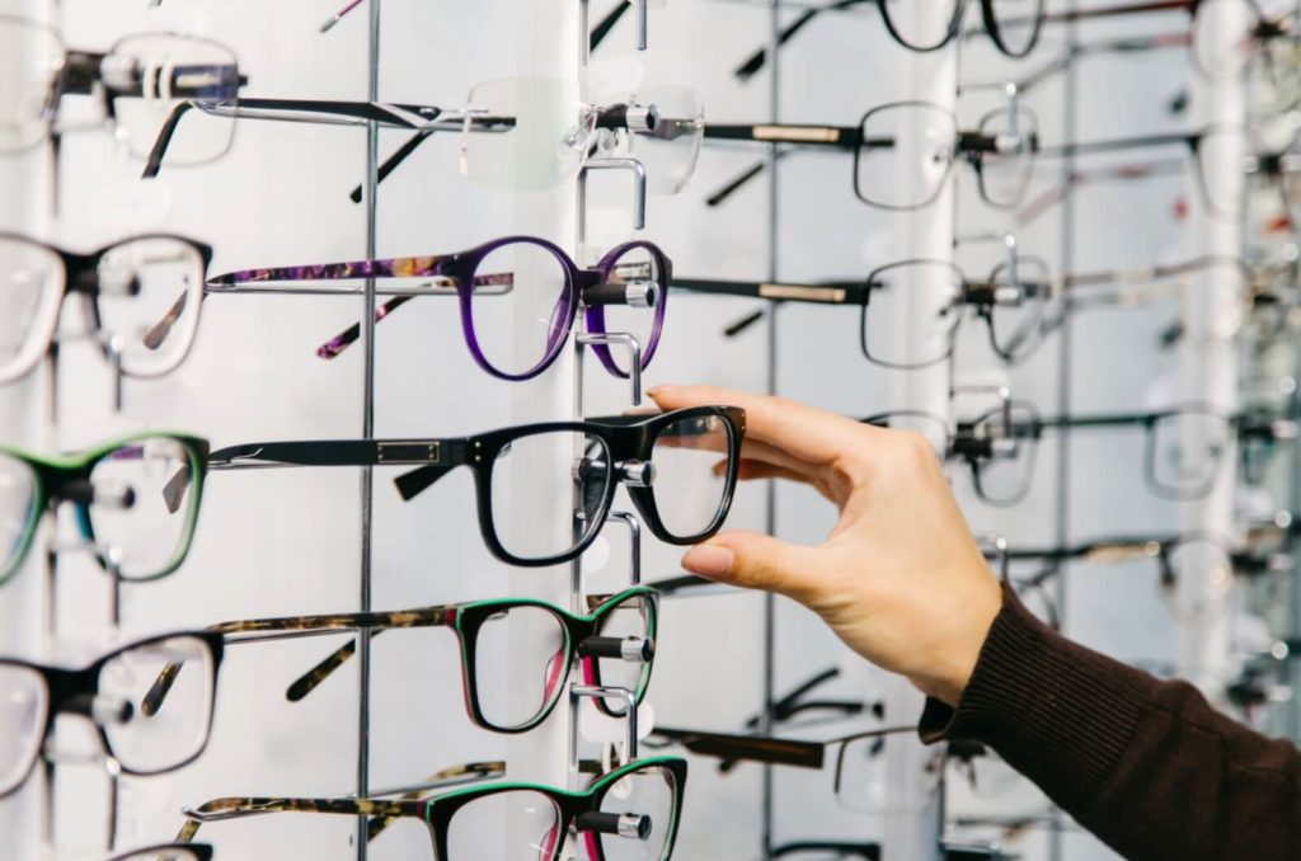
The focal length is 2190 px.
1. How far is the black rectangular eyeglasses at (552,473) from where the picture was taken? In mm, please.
Approximately 687 millimetres.
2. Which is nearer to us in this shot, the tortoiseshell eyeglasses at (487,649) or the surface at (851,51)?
The tortoiseshell eyeglasses at (487,649).
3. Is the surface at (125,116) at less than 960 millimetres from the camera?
Yes.
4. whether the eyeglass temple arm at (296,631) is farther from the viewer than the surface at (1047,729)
No.
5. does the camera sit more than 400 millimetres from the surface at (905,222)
Yes.
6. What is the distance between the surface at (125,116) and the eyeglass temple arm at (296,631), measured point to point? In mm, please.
Approximately 162 millimetres.
